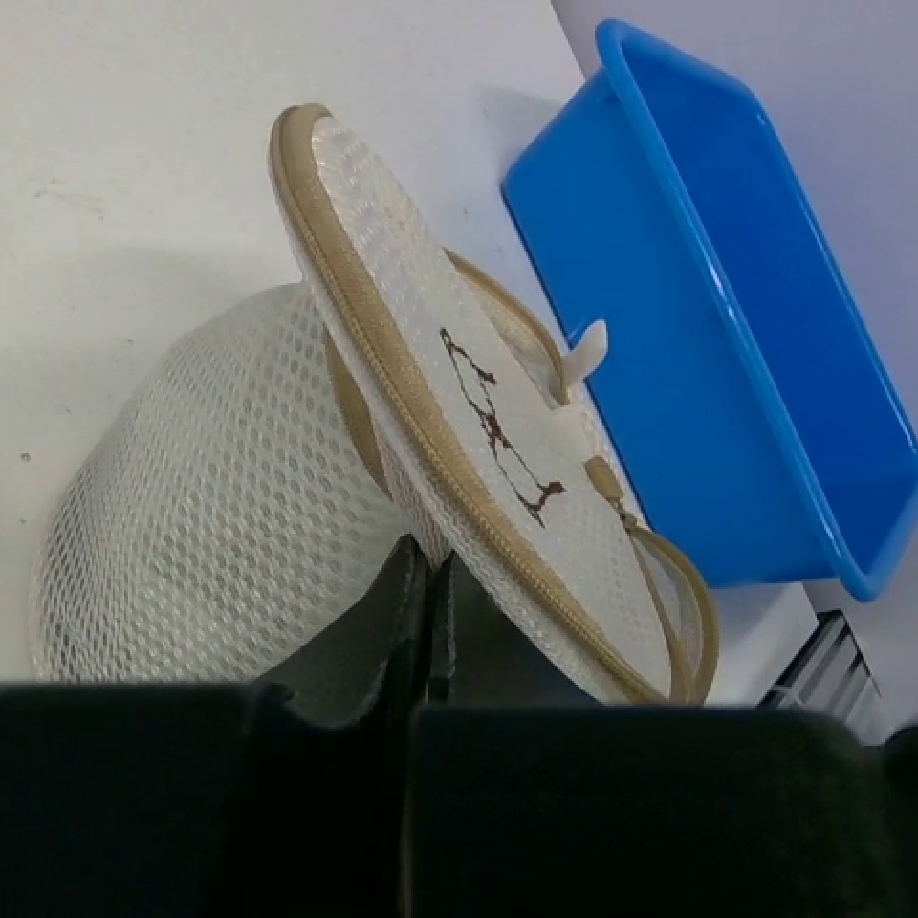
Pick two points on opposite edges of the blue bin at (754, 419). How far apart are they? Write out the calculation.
Actual span ≈ 33.6 cm
Edge pixels: (596, 75), (827, 577)
Span in pixels = √((827 − 596)² + (577 − 75)²) = 553 px
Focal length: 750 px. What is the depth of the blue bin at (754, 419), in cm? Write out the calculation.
Distance = focal length × actual span / span in pixels = 750 × 33.6 / 553 = 45.6 cm
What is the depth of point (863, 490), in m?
0.649
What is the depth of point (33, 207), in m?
0.286
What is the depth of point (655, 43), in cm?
50.1
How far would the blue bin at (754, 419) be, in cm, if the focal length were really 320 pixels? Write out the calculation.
Distance = focal length × actual span / span in pixels = 320 × 33.6 / 553 = 19.4 cm
